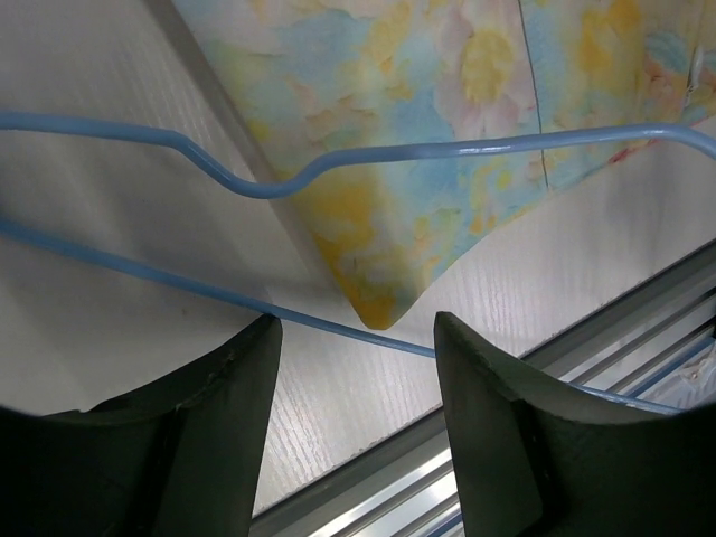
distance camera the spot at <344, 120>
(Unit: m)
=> 0.127
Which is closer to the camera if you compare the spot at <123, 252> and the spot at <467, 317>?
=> spot at <123, 252>
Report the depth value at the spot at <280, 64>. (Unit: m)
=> 0.114
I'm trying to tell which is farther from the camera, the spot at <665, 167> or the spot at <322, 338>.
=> spot at <665, 167>
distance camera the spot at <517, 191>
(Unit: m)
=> 0.166
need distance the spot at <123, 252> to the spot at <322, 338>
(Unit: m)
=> 0.071
